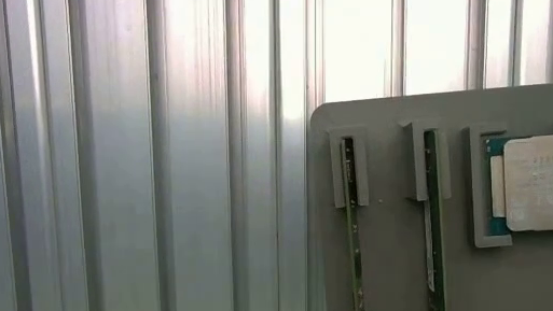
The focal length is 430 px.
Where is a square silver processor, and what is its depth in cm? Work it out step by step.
Pixel: (547, 170)
Edges: (548, 135), (552, 229)
Size in pixels = sqrt((552 - 548)**2 + (229 - 135)**2) = 94 px
True size ~ 4.3 cm
Depth = focal length * true size / size in pixels = 430 * 4.3 / 94 = 19.7 cm
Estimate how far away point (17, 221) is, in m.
0.225
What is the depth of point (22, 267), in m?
0.228
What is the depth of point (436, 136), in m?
0.181
